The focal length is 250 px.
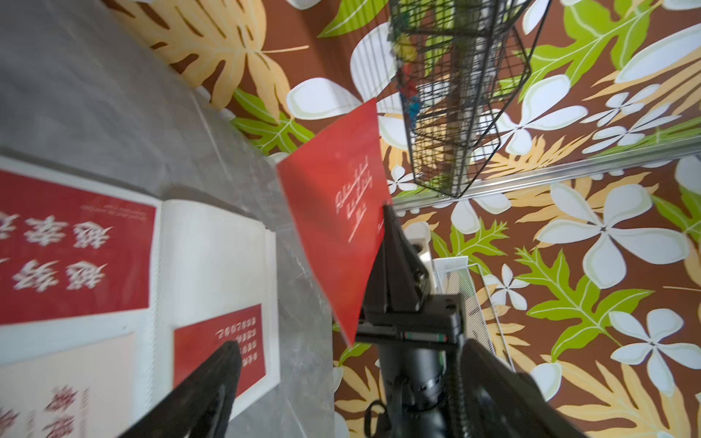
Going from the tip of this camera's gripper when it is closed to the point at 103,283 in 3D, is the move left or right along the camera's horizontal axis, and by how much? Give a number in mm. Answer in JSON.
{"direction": "left", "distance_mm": 205}

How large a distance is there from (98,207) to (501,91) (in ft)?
1.701

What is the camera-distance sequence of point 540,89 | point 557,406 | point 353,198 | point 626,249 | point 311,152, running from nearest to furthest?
1. point 311,152
2. point 353,198
3. point 540,89
4. point 557,406
5. point 626,249

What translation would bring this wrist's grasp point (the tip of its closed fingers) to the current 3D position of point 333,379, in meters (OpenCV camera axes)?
(-0.037, 0.333, 0.522)

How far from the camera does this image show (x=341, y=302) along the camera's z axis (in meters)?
0.130

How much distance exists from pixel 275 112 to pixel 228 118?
0.084 metres

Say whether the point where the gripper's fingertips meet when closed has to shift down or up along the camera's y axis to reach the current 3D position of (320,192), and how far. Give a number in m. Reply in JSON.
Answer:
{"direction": "up", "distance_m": 0.061}

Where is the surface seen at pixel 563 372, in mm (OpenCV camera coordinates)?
(460, 312, 526)

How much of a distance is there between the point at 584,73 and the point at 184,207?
0.603 metres

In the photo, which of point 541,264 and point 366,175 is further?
point 541,264

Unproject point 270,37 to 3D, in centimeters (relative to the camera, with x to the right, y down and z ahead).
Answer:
(-10.0, -21.4, 31.4)

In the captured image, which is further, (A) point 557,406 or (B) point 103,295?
(A) point 557,406

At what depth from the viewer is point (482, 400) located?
82 millimetres

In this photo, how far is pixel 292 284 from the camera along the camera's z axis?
50.7 cm

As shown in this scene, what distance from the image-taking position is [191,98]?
337mm

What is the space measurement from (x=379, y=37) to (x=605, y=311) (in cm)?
70.2

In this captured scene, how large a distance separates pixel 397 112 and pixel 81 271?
1.463 feet

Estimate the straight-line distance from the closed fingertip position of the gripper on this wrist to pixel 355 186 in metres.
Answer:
0.087

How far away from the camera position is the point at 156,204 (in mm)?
256

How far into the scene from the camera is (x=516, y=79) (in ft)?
1.208

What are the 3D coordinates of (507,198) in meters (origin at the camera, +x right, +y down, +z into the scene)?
(0.446, -0.048, 0.688)

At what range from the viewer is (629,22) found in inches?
12.70

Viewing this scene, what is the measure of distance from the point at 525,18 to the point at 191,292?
0.506m

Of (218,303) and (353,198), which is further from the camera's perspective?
(218,303)

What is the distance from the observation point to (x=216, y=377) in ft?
0.257

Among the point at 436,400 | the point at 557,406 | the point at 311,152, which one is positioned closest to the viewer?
the point at 311,152

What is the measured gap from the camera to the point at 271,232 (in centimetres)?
46.5
